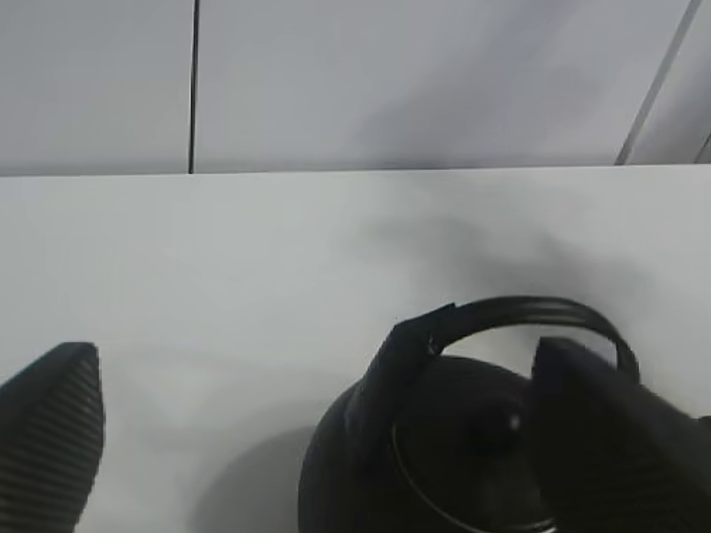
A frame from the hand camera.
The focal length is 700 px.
**In this image, is the kettle located at (427, 494) less than 20 cm from the tips of the fingers?**
yep

